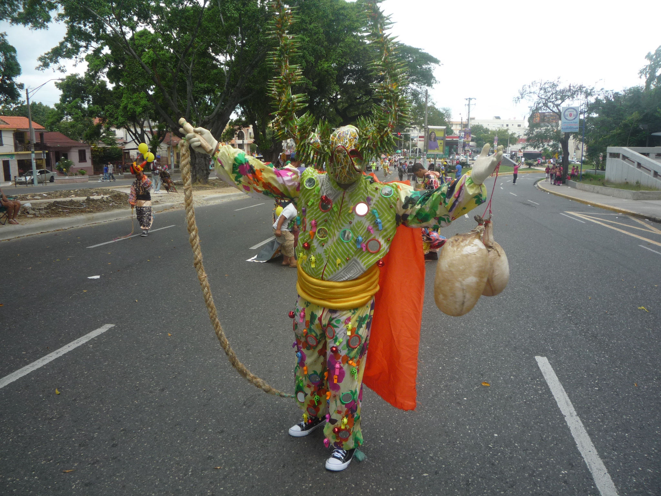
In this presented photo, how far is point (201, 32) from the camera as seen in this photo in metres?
20.8

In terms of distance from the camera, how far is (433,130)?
135 feet

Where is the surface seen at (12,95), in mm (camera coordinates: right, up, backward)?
(-12518, 6020, -17812)

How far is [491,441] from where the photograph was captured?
2.92 metres

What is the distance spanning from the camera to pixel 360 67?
25.4m

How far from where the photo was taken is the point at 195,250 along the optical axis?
8.44 feet

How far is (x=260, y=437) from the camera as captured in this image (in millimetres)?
2957

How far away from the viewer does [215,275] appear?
696 centimetres

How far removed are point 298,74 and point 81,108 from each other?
42096mm

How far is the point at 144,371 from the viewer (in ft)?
12.5

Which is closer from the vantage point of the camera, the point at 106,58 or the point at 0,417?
the point at 0,417

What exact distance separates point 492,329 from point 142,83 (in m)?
21.4

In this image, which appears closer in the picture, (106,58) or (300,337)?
(300,337)

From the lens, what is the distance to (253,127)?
36.4m

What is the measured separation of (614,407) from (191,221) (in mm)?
3266

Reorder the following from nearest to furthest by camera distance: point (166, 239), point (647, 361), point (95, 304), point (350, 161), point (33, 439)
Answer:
point (350, 161)
point (33, 439)
point (647, 361)
point (95, 304)
point (166, 239)

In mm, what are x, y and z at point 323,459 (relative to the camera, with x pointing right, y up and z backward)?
(-40, -1288, -2752)

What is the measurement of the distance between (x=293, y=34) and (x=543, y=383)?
324 centimetres

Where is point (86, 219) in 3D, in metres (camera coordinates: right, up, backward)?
(-6.81, 0.80, -12.63)

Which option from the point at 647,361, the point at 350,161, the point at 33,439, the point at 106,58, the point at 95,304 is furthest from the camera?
the point at 106,58

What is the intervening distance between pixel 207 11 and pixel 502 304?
1976cm

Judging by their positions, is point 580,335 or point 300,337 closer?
point 300,337

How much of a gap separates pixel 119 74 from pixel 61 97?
40.9 feet
